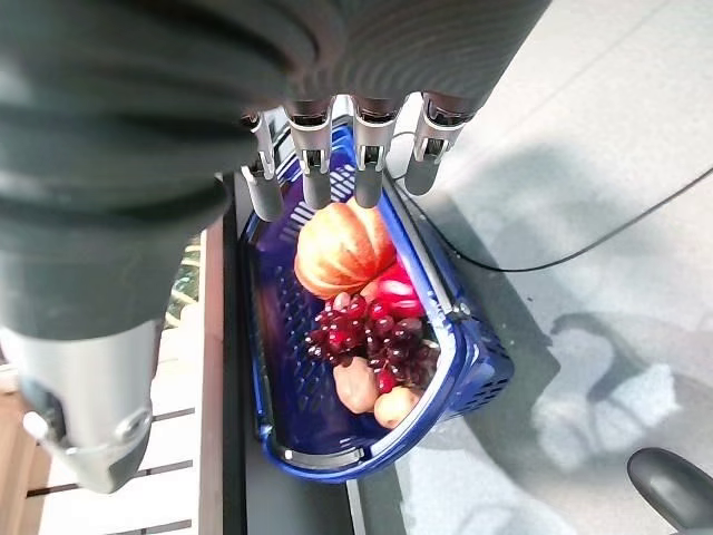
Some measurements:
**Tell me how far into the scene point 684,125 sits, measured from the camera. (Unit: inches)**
~21.6in

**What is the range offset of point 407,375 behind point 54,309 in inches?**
~17.1in

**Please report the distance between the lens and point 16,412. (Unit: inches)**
~21.4in

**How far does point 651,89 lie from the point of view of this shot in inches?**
~23.2in

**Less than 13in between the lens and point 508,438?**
No

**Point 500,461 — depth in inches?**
~24.0in

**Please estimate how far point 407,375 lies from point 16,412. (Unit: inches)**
~23.4in

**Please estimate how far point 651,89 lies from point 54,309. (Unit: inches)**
~33.2in

